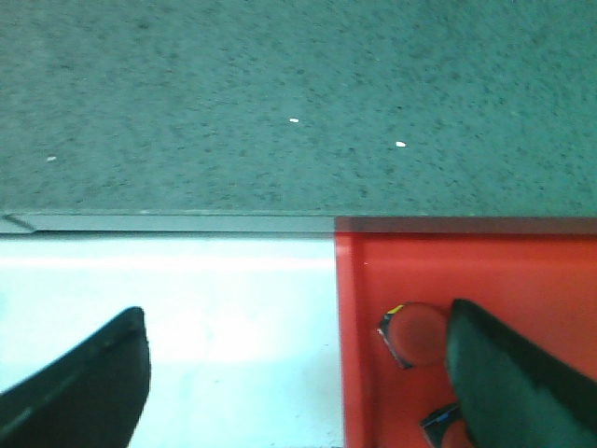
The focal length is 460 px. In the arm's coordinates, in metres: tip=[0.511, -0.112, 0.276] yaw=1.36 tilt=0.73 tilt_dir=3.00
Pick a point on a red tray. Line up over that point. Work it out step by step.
Red tray: pixel (466, 271)
Going straight down, the gripper lands at: (328, 372)
Offset right in the picture ≈ 0.112 m
Offset up in the picture ≈ 0.074 m
Picture right, in the arm's axes = (cos(yaw), sin(yaw)) = (cos(1.36), sin(1.36)) = (0.209, 0.978)
Picture up, in the arm's axes = (-sin(yaw), cos(yaw)) = (-0.978, 0.209)
Move = offset right * picture right + offset up * picture up = 0.112 * (0.209, 0.978) + 0.074 * (-0.978, 0.209) = (-0.049, 0.125) m
Target = tip + move = (0.511, -0.112) + (-0.049, 0.125) = (0.462, 0.013) m
Length of the move = sqrt((-0.049)^2 + 0.125^2) = 0.134 m
Lined up before moving (within 0.02 m)? 0.134 >= 0.02, so no
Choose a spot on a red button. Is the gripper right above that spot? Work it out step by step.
Red button: pixel (414, 334)
Going straight down, the gripper lands at: (328, 372)
Offset right in the picture ≈ 0.054 m
Offset up in the picture ≈ 0.019 m
Picture right, in the arm's axes = (cos(yaw), sin(yaw)) = (cos(1.36), sin(1.36)) = (0.209, 0.978)
Picture up, in the arm's axes = (-sin(yaw), cos(yaw)) = (-0.978, 0.209)
Move = offset right * picture right + offset up * picture up = 0.054 * (0.209, 0.978) + 0.019 * (-0.978, 0.209) = (-0.007, 0.057) m
Target = tip + move = (0.511, -0.112) + (-0.007, 0.057) = (0.504, -0.055) m
Length of the move = sqrt((-0.007)^2 + 0.057^2) = 0.057 m
Lined up (within 0.02 m)? 0.057 >= 0.02, so no
